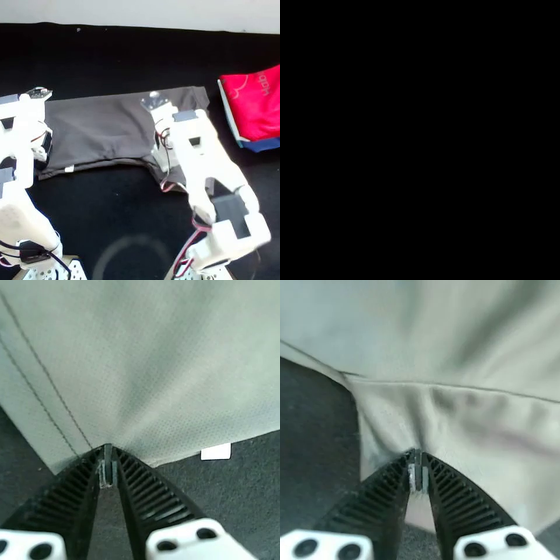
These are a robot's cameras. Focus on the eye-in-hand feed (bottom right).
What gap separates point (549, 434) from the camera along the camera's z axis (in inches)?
5.14

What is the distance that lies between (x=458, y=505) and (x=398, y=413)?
2.26 inches

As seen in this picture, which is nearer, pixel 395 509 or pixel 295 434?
pixel 395 509

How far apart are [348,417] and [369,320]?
1.93 inches

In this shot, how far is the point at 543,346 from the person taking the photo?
122mm

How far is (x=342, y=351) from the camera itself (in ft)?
0.412

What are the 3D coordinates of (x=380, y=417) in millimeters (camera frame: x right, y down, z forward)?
(-19, -1, 134)

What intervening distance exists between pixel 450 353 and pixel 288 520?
0.144m

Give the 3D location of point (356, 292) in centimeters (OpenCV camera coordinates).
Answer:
(-2.7, -5.5, 11.7)

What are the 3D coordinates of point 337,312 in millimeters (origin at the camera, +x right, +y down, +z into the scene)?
(-36, -47, 121)

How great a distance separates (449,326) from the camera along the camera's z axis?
0.398ft

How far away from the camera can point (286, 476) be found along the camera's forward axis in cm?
15.9

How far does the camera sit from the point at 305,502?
0.166 meters

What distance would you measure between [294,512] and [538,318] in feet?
0.576

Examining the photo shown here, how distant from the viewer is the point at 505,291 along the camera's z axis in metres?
0.115

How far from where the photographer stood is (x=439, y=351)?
4.91 inches

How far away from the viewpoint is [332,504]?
0.166 metres

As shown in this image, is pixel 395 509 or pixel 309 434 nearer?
pixel 395 509

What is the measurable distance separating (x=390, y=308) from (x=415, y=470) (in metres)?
0.075

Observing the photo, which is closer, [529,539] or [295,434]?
[529,539]
